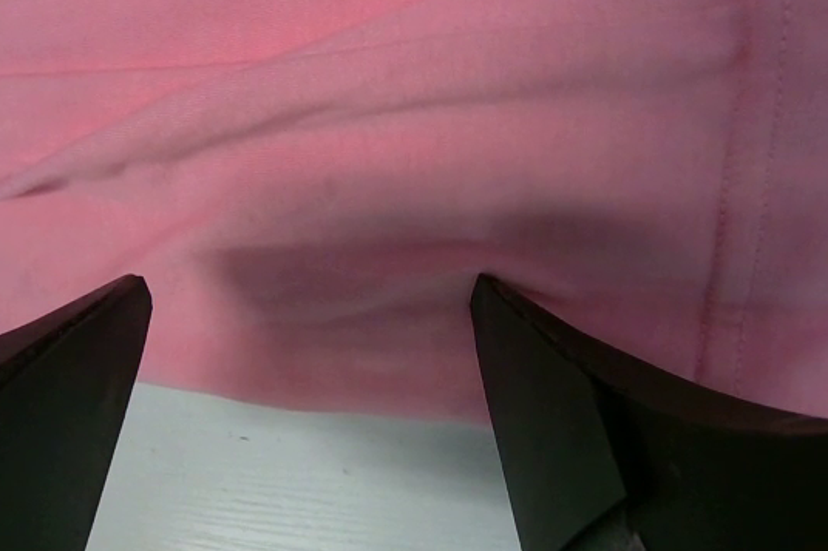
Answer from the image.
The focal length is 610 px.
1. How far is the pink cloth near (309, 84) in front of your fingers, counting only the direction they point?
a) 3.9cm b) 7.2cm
a
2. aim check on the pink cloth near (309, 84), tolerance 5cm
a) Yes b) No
a
